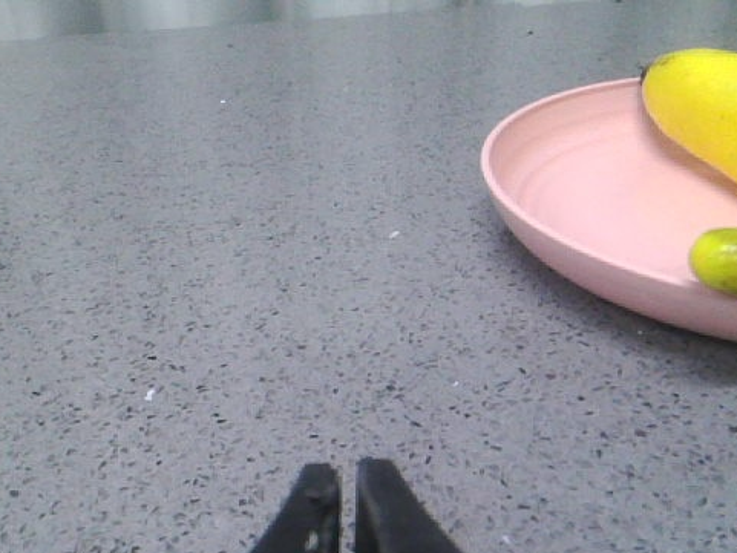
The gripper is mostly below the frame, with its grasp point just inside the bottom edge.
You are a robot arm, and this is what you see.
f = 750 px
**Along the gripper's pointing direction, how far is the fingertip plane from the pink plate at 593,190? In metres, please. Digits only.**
0.209

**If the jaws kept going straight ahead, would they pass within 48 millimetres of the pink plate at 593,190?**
nope

